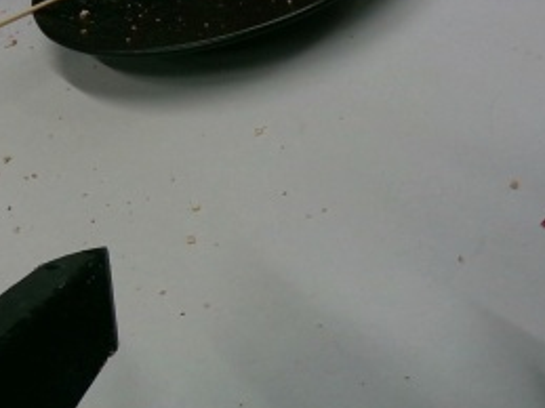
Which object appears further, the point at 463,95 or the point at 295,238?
the point at 463,95

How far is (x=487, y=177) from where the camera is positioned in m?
0.14

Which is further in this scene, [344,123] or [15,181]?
[15,181]

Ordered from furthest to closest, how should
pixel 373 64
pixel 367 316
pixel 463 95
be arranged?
pixel 373 64 → pixel 463 95 → pixel 367 316

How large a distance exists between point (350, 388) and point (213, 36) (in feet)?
0.46

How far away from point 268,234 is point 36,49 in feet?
0.66

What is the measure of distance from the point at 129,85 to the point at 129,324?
4.91 inches

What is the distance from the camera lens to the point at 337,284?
129mm

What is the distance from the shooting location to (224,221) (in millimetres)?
154

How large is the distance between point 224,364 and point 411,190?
0.253ft

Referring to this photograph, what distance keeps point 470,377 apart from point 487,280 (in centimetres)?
2.7

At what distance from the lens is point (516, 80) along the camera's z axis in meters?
0.16

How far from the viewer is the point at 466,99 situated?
16.2cm

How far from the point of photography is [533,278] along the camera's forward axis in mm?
116

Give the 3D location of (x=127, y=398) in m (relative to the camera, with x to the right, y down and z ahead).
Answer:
(-0.039, 0.053, 0.123)

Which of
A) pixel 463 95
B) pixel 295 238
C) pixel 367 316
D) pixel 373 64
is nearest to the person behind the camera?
pixel 367 316

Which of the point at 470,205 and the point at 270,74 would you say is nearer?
the point at 470,205

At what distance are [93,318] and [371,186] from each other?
0.313 ft

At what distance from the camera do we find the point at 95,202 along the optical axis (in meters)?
0.17

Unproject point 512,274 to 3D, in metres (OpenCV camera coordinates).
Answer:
(0.064, 0.019, 0.118)

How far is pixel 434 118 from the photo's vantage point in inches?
6.29

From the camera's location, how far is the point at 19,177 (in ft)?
0.64

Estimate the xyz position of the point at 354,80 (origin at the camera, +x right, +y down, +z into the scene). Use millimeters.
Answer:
(33, -49, 183)
